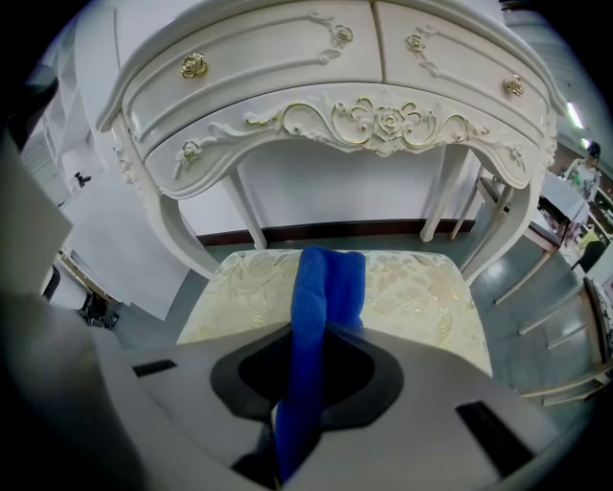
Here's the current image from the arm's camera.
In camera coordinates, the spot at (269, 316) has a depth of 4.9 inches.
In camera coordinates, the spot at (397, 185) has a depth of 22.7 inches.
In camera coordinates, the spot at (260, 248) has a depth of 31.9 inches.
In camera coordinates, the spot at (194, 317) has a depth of 5.2 inches.
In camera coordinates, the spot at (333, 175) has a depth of 22.8 inches.
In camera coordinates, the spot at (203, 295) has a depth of 6.1 inches.
